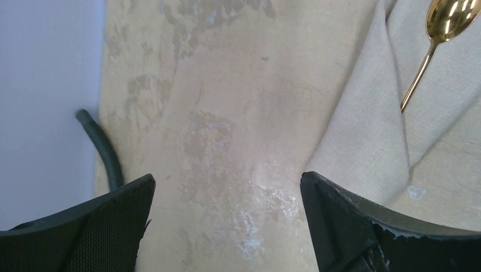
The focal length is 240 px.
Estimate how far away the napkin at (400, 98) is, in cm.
22.5
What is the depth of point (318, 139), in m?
0.296
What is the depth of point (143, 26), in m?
0.413
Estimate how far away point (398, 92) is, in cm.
23.7
